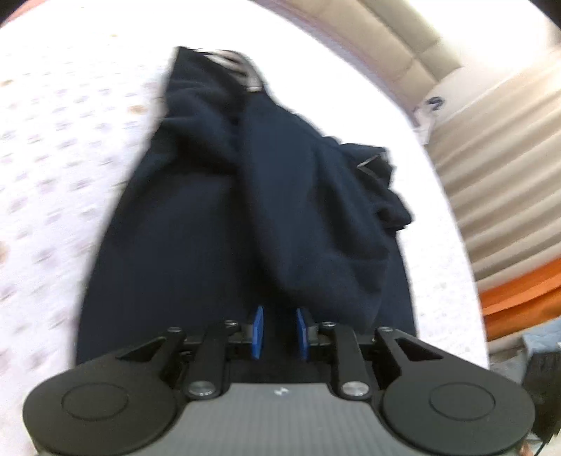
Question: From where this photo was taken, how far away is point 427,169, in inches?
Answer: ~41.5 inches

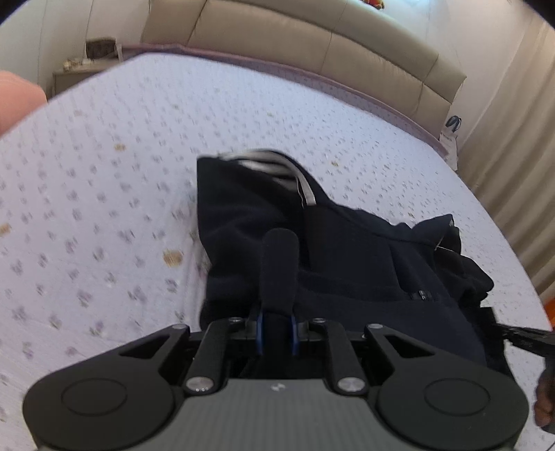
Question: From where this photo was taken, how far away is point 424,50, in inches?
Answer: ~40.2 inches

